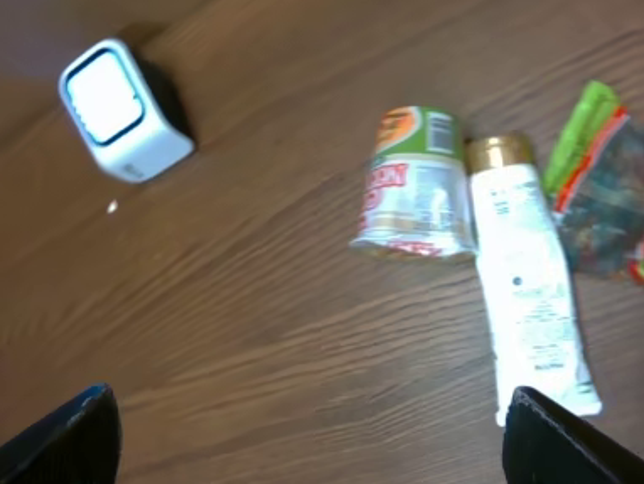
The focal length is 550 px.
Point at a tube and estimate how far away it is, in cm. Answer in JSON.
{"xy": [533, 294], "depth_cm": 39.1}
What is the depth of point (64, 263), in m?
0.645
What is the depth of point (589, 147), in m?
0.395
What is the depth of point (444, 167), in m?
0.399
